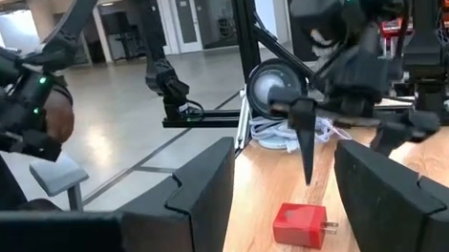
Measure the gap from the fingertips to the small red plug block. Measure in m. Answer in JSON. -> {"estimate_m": 0.283}
